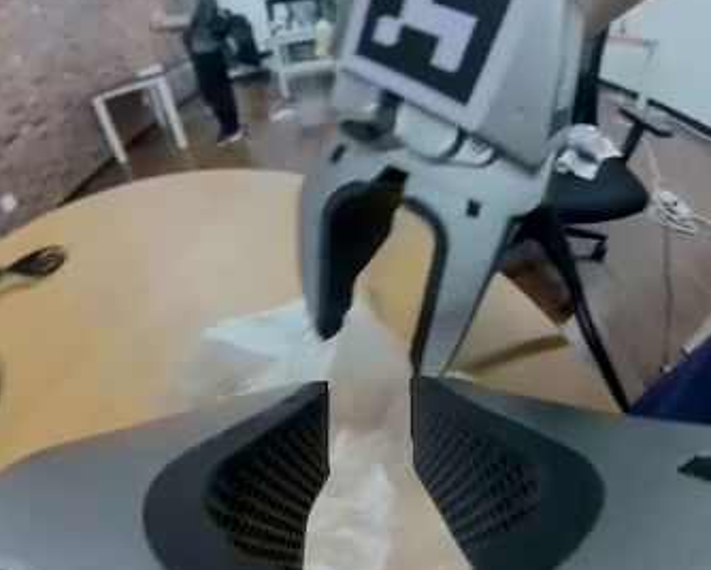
Distance of point [313, 1] from the lens? Measure in inches. Tell me briefly.
Answer:
Roughly 137.6 inches from the viewpoint.
ok so point [511, 171] and point [139, 286], which one is further away from the camera in this shot
Answer in a sentence.
Answer:
Point [139, 286] is farther.
closer one? point [205, 186] / point [196, 322]
Answer in a sentence.
Answer:
It looks like point [196, 322] is nearer.
